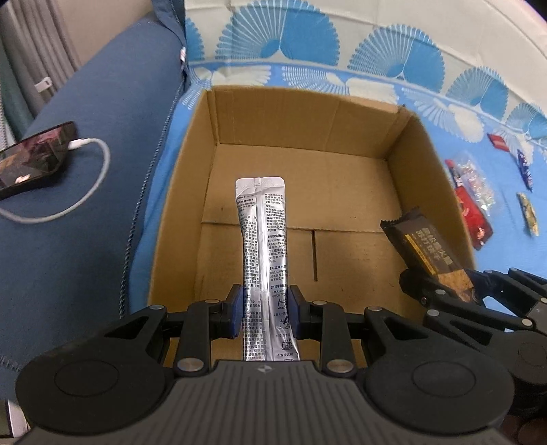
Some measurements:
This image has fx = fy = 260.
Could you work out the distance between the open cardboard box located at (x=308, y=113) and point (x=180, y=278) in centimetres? approx. 25.1cm
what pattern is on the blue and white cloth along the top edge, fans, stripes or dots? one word fans
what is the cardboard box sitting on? a blue and white patterned cloth
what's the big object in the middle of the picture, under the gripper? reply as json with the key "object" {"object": "open cardboard box"}
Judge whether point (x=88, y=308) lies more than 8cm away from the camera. yes
